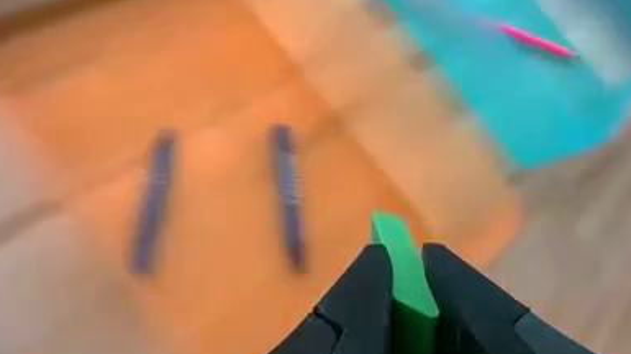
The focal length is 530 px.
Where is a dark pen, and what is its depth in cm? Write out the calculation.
Pixel: (282, 145)
Opposite edges: (279, 124), (299, 269)
Size in the image = sqrt((299 - 279)^2 + (269 - 124)^2) = 146 px
Actual size ≈ 8.9 cm
Depth = focal length * actual size / size in the image = 530 * 8.9 / 146 = 32.3 cm
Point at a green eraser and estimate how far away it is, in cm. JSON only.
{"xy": [413, 317], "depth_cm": 8.2}
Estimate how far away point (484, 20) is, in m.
0.365
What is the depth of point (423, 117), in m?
0.317
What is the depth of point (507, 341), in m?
0.067
